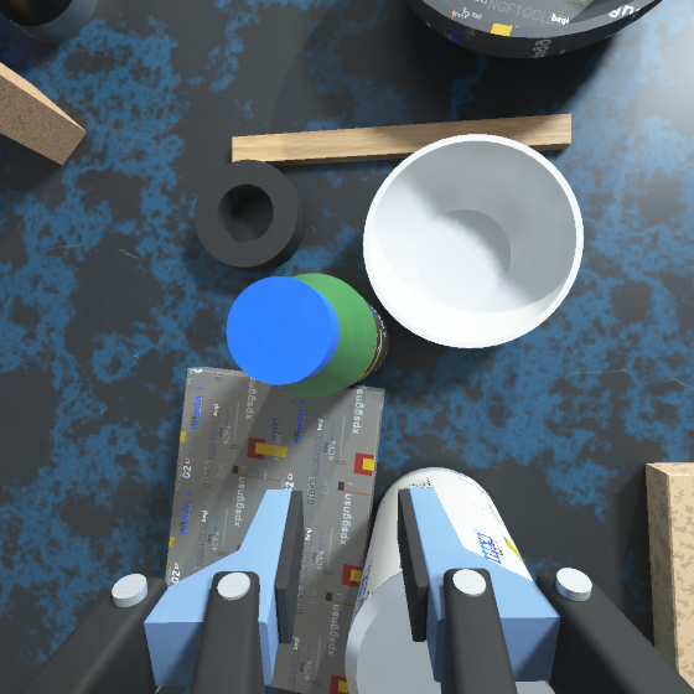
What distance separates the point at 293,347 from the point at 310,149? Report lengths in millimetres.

172

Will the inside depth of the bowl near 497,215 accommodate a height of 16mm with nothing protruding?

Yes.

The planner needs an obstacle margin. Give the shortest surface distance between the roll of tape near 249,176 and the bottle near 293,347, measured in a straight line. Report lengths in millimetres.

36

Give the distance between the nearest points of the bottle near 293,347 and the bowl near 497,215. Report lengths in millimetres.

5

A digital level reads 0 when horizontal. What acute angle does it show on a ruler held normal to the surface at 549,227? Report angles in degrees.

33

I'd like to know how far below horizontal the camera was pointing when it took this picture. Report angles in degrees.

82

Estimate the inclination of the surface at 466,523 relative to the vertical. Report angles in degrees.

0

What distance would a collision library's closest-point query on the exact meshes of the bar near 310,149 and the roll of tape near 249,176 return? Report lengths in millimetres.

3

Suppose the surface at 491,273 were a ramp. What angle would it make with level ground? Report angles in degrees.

0

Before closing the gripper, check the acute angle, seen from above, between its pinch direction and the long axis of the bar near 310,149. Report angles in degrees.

1

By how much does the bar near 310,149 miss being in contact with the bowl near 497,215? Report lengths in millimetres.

16

